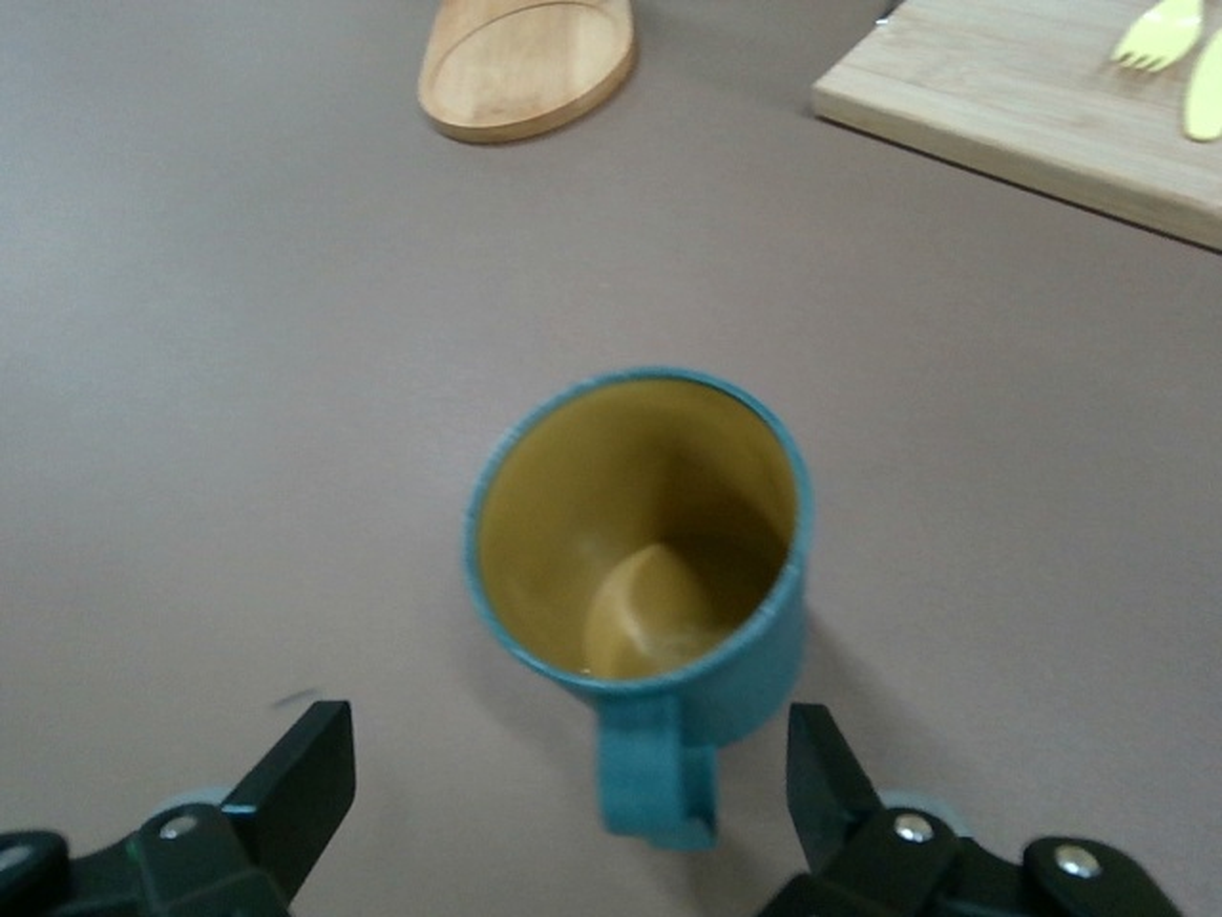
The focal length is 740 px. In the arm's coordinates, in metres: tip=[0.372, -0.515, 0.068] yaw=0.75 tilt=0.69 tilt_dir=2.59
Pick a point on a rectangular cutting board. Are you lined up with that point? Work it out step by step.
Rectangular cutting board: at (999, 86)
Spot straight below the gripper: (641, 800)
Gap right in the image ≈ 0.179 m
Gap up in the image ≈ 0.286 m
Image right, in the arm's axes = (cos(yaw), sin(yaw)) = (cos(0.75), sin(0.75)) = (0.732, 0.682)
Image up, in the arm's axes = (-sin(yaw), cos(yaw)) = (-0.682, 0.732)
Move = gap right × image right + gap up × image up = 0.179 × (0.732, 0.682) + 0.286 × (-0.682, 0.732) = (-0.064, 0.331) m
Goal = tip + move = (0.372, -0.515) + (-0.064, 0.331) = (0.308, -0.184) m
Distance to move = √((-0.064)² + 0.331²) = 0.337 m
Lined up (within 0.02 m)? 0.337 ≥ 0.02, so no
